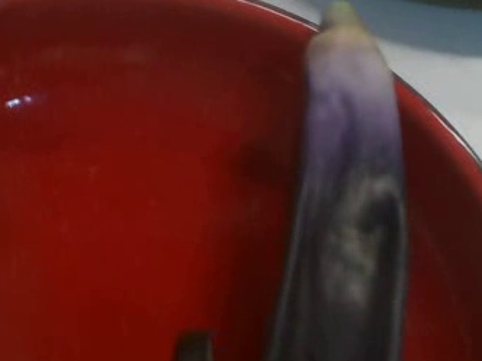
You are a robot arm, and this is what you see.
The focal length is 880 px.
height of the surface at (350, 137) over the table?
5.4 cm
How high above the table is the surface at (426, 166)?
2.6 cm
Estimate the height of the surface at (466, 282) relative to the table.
1.7 cm
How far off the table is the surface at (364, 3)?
0.0 cm
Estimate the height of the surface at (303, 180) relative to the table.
5.2 cm
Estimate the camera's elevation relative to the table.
25.1 cm
